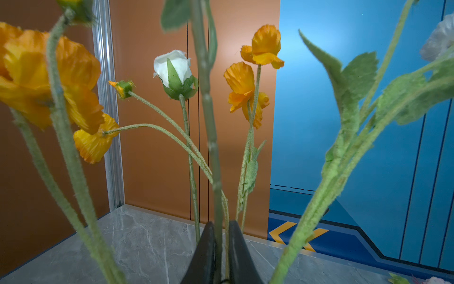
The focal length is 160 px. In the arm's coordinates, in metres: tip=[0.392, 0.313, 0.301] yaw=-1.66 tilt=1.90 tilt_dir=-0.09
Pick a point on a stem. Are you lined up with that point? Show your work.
Stem: pixel (182, 97)
Spot straight below the gripper: below the picture
Gap right in the picture: about -0.050 m
Gap up in the picture: about 0.133 m
Picture right, in the arm's axes = (cos(yaw), sin(yaw)) = (cos(-1.66), sin(-1.66)) = (-0.089, -0.996)
Picture up, in the arm's axes = (-sin(yaw), cos(yaw)) = (0.996, -0.089)
Move = gap right * picture right + gap up * picture up = -0.050 * (-0.089, -0.996) + 0.133 * (0.996, -0.089) = (0.137, 0.038) m
Target = tip + move = (0.392, 0.313) + (0.137, 0.038) = (0.529, 0.351) m
Length of the move = sqrt(0.137^2 + 0.038^2) = 0.142 m
Lined up (within 0.02 m)? 0.142 >= 0.02, so no
